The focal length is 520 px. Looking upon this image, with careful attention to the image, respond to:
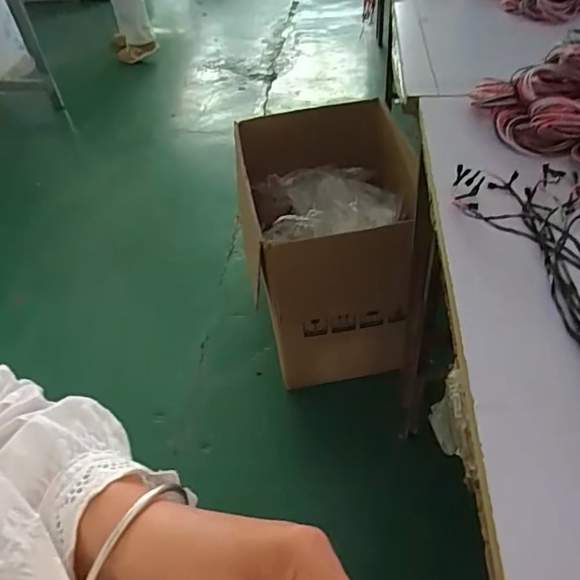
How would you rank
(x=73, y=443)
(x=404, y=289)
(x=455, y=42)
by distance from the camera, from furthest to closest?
(x=404, y=289) → (x=455, y=42) → (x=73, y=443)

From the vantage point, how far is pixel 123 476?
0.266 m

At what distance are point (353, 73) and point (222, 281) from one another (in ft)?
4.336

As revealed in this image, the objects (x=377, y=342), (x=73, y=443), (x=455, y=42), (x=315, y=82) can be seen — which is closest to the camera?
(x=73, y=443)

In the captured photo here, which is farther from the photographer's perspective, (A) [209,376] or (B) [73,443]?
(A) [209,376]

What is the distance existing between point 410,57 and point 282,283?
473 mm

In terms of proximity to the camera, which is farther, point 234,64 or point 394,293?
point 234,64

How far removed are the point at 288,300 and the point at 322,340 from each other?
0.702 ft

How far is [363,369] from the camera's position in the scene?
4.265 feet

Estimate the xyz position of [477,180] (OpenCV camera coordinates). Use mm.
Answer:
(191, -111, 525)

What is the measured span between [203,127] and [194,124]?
5.5cm

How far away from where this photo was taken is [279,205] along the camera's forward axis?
1.356m

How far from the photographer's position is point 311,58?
2533 millimetres

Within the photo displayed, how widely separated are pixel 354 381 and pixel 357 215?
1.381ft

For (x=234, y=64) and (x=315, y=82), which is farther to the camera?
(x=234, y=64)

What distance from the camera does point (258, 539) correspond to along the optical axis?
0.223m

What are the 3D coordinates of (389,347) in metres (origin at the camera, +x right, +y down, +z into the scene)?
(0.240, 0.138, 1.244)

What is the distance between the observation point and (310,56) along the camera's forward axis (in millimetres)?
2560

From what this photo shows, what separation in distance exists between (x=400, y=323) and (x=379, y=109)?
22.00 inches

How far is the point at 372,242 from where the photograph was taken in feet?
3.097

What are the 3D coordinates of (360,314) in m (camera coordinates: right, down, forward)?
(0.153, 0.054, 1.117)

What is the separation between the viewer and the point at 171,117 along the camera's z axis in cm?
247.8

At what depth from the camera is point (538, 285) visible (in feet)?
1.450
